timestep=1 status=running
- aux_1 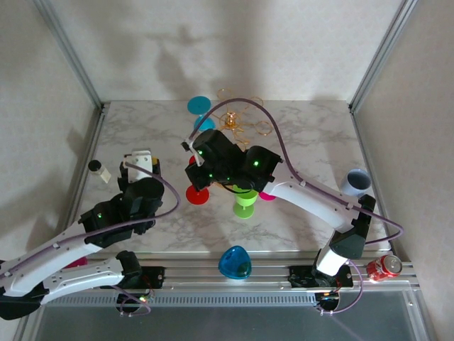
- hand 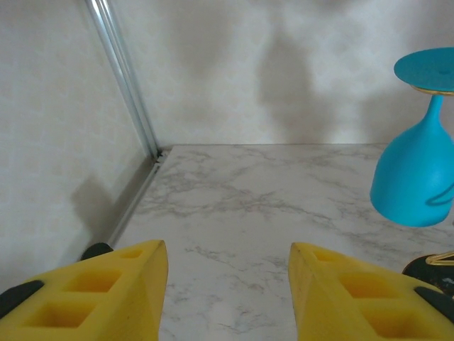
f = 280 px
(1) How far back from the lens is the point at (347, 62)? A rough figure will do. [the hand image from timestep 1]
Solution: 547 millimeters
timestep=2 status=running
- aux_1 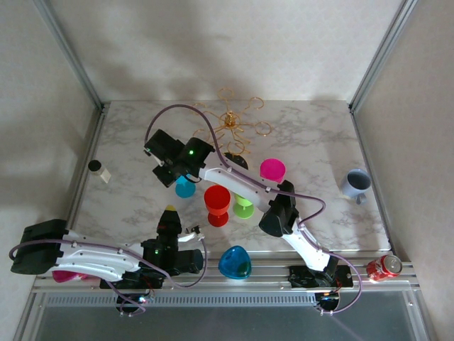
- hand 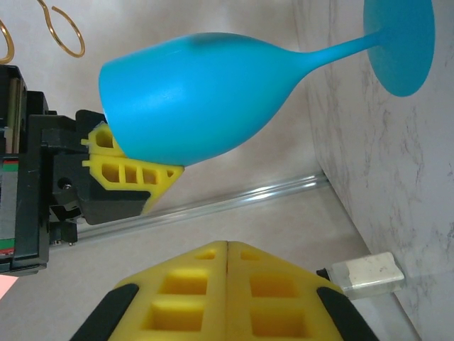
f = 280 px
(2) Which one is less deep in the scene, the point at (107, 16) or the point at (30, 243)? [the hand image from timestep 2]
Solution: the point at (30, 243)
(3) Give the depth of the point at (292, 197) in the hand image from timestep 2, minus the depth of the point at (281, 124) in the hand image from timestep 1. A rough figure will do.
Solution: 115 millimeters
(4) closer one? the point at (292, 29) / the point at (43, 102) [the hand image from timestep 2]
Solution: the point at (43, 102)
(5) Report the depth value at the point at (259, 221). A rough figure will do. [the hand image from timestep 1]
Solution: 527 millimeters
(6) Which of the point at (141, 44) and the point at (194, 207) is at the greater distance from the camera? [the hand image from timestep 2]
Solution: the point at (194, 207)
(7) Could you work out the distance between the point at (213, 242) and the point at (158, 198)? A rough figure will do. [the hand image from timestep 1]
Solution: 184 millimeters
